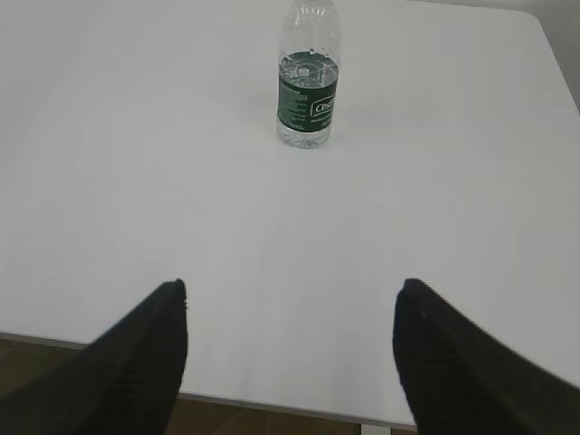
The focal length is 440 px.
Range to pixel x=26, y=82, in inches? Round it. about 20 in
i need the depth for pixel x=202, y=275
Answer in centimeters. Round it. about 38 cm
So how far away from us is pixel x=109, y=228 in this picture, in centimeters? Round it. about 40 cm
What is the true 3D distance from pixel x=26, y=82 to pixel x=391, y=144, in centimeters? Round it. about 42 cm
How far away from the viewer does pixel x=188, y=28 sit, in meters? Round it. about 0.60 m
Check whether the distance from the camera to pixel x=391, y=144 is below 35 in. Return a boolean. true
